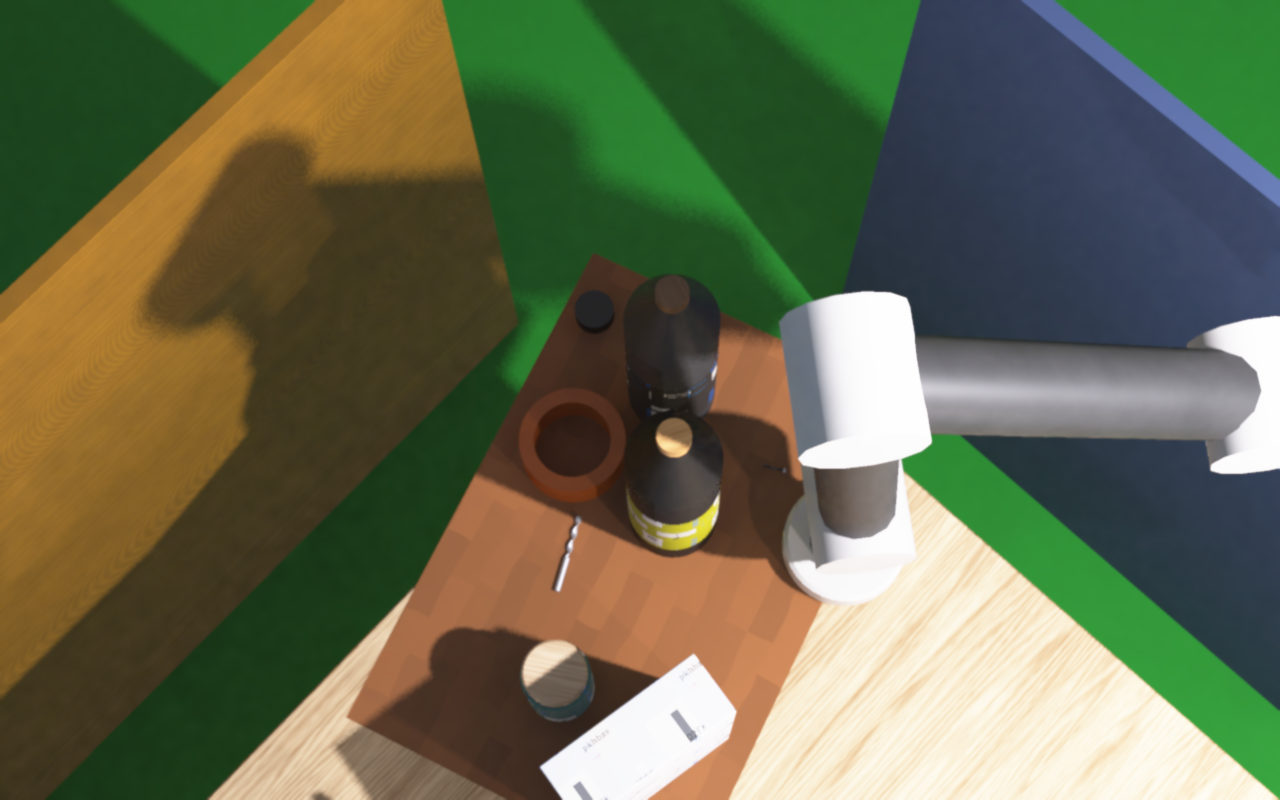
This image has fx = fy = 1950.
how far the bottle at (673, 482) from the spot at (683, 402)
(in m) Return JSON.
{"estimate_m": 0.19}
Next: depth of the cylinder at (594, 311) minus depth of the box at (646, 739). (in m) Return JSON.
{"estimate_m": 0.32}
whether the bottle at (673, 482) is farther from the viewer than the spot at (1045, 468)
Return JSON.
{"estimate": false}
